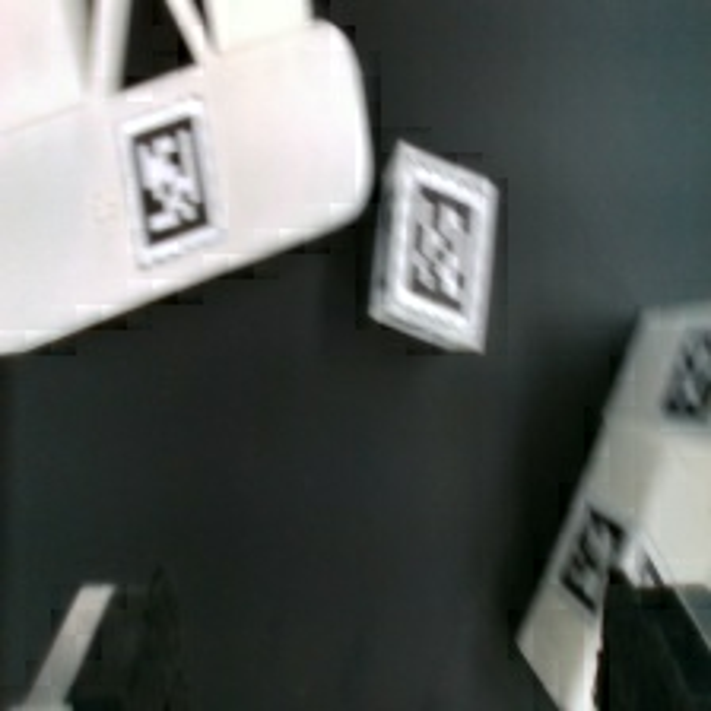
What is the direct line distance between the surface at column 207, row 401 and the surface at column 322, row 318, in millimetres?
44 mm
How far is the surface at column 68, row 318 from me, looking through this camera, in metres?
0.154 m
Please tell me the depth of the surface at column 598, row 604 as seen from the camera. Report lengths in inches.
6.6 in
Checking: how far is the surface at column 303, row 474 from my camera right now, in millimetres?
184 mm
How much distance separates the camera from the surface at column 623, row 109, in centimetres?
20.2 cm
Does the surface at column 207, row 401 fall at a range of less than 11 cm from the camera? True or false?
false
